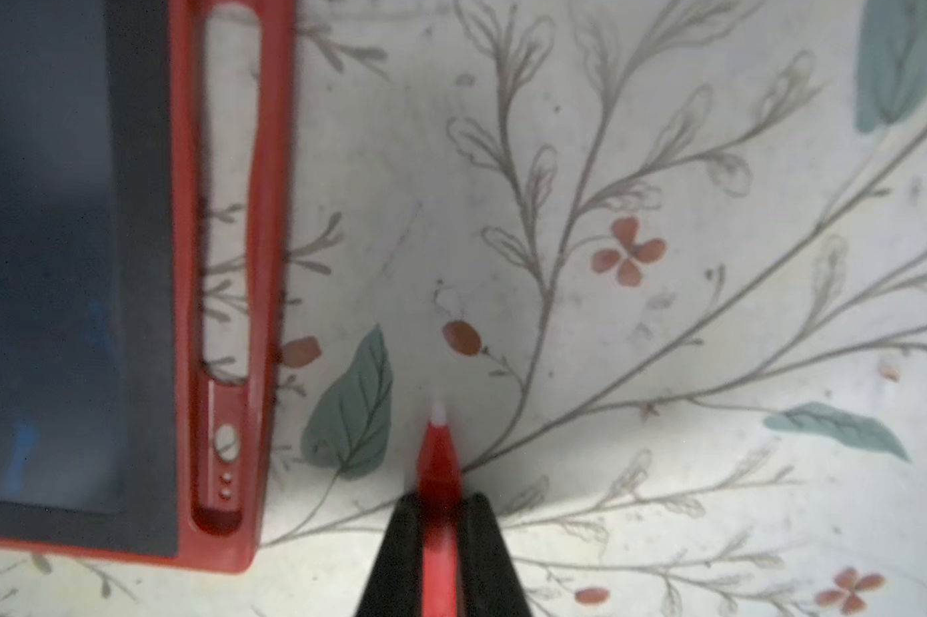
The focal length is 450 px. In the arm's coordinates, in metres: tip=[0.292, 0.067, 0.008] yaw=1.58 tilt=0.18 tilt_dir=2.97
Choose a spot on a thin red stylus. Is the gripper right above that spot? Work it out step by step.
Thin red stylus: at (439, 487)
Where the gripper would land: (451, 520)
Offset right in the image ≈ -0.003 m
Offset up in the image ≈ 0.008 m
Image right, in the arm's axes = (cos(yaw), sin(yaw)) = (cos(1.58), sin(1.58)) = (-0.009, 1.000)
Image up, in the arm's axes = (-sin(yaw), cos(yaw)) = (-1.000, -0.009)
Move = offset right × image right + offset up × image up = -0.003 × (-0.009, 1.000) + 0.008 × (-1.000, -0.009) = (-0.008, -0.003) m
New position = tip + move = (0.292, 0.067) + (-0.008, -0.003) = (0.284, 0.064) m
Distance to move = √((-0.008)² + (-0.003)²) = 0.009 m
Lined up (within 0.02 m)? 0.009 < 0.02, so yes
